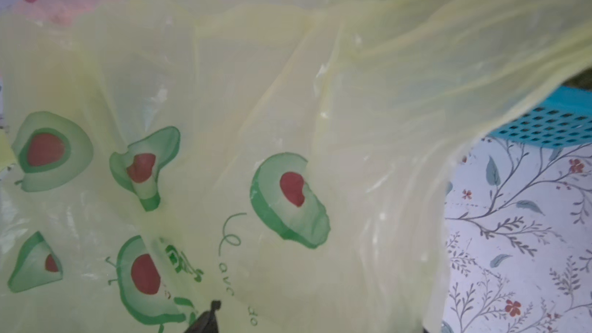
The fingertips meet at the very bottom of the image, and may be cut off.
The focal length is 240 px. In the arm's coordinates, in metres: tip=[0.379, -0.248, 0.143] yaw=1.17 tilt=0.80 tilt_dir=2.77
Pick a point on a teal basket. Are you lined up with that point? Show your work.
Teal basket: at (574, 128)
Spot straight below the gripper: (315, 294)
Gap right in the image: about 0.222 m
Gap up in the image: about 0.125 m
Image right, in the arm's axes = (cos(yaw), sin(yaw)) = (cos(1.17), sin(1.17)) = (0.390, 0.921)
Image up, in the arm's axes = (-sin(yaw), cos(yaw)) = (-0.921, 0.390)
Move = gap right * image right + gap up * image up = 0.222 * (0.390, 0.921) + 0.125 * (-0.921, 0.390) = (-0.029, 0.253) m
New position = tip + move = (0.379, -0.248) + (-0.029, 0.253) = (0.350, 0.005) m
Length of the move = sqrt((-0.029)^2 + 0.253^2) = 0.255 m
Lined up (within 0.02 m)? 0.255 >= 0.02, so no
